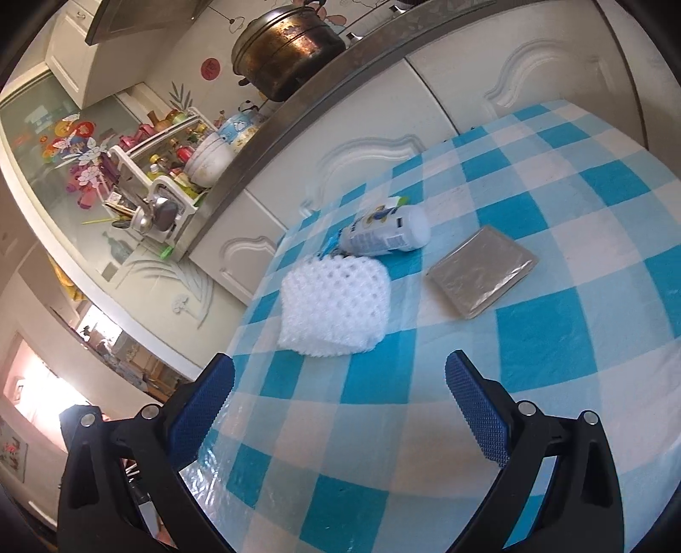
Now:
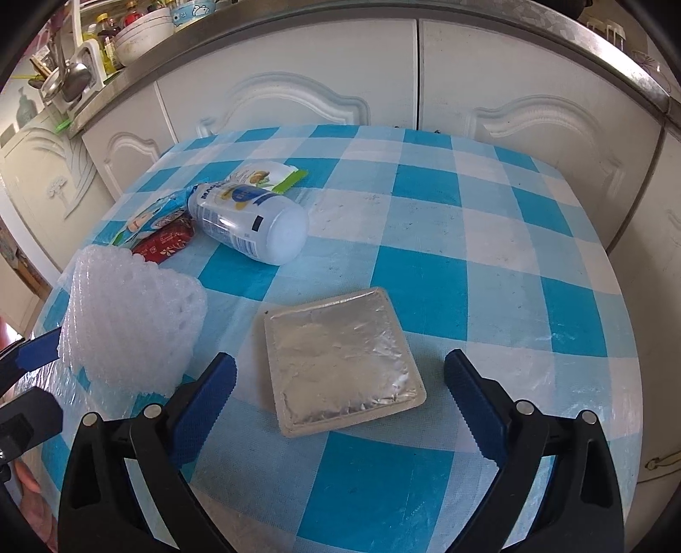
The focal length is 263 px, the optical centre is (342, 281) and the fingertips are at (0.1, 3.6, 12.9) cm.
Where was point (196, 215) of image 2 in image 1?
[351, 246]
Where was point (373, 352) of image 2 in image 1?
[498, 253]
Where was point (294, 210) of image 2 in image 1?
[417, 209]
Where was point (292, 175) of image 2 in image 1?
[399, 201]
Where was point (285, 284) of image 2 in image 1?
[431, 256]
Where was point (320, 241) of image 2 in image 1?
[439, 226]
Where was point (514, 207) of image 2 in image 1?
[544, 144]
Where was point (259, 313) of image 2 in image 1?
[423, 276]
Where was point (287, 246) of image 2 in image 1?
[422, 233]
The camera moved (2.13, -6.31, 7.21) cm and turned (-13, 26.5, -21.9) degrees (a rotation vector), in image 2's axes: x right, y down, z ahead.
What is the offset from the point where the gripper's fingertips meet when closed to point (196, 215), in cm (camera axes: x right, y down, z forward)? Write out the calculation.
In image 1: (351, 246)
Lens distortion: too large to triangulate
Depth by eye: about 15.7 cm
Right of the camera: about -10.1 cm
Down from the camera: about -4.6 cm
From the fingertips = (right, down, depth) - fingertips = (-10.1, -4.6, 15.7) - (0.1, 3.6, 12.9) = (-10.2, -8.2, 2.8) cm
If I closed now, would that point be between the fingertips? no
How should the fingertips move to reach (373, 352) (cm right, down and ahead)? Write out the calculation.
In image 1: (498, 253)
Lens distortion: significant, but it mostly cancels in the depth
Without the rotation = (498, 253) rotated by (13, -26.5, 21.9) degrees = (375, 232)
Disparity in y = 232 - 352 = -120 px
Pixels from centre = 232 - 281 = -49 px
Depth = (focal length * move down - pixels from centre * move ahead) / disparity = (263 * (-6.31) - (-49) * 7.21) / (-120) = (-1659.53 - (-353.29)) / (-120) = -1306.24 / (-120) = 10.9 cm
Right of the camera = (x - centre x) * depth / focal length = (373 - 342) * 10.9 / 263 = 1.3 cm
Down from the camera = (y - centre y) * depth / focal length = (352 - 281) * 10.9 / 263 = 2.9 cm
From the fingertips = (right, down, depth) - fingertips = (1.3, 2.9, 10.9) - (0.1, 3.6, 12.9) = (1.2, -0.7, -2.0) cm
If I closed now, would that point be between the fingertips? maybe
